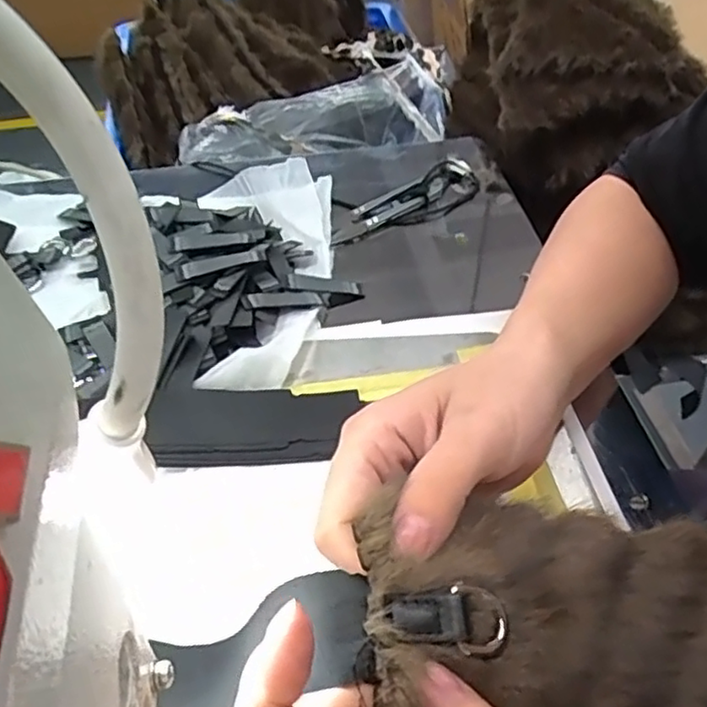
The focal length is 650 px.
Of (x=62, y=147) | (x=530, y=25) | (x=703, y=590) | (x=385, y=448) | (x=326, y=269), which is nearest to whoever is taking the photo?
(x=62, y=147)

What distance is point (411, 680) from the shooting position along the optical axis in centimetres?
15.8

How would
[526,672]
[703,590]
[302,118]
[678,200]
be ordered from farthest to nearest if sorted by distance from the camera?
[302,118], [678,200], [703,590], [526,672]

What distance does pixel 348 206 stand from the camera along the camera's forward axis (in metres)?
0.453

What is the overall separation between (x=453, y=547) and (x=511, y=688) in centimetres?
3.9

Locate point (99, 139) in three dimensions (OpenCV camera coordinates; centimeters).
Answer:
(-3.9, -3.3, 10.3)

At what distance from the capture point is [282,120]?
54.7cm

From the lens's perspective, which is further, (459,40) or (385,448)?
(459,40)

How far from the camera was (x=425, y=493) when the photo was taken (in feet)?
0.624

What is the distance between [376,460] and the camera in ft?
0.688

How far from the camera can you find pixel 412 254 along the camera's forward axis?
0.427 m

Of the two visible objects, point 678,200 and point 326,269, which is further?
point 326,269

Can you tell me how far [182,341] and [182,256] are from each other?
0.189 ft

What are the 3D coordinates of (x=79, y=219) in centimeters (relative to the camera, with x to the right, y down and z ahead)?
(-18.1, -8.8, 44.2)

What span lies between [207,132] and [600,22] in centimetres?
30.5

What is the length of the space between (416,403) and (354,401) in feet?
0.390

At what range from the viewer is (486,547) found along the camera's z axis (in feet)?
0.629

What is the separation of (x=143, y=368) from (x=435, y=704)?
0.107m

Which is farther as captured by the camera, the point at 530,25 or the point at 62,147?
the point at 530,25

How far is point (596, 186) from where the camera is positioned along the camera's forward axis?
38.5cm

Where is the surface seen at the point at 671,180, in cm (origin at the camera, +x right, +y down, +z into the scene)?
(16.5, -8.9, 33.7)

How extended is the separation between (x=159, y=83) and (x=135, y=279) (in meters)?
0.605

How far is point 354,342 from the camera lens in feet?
1.208
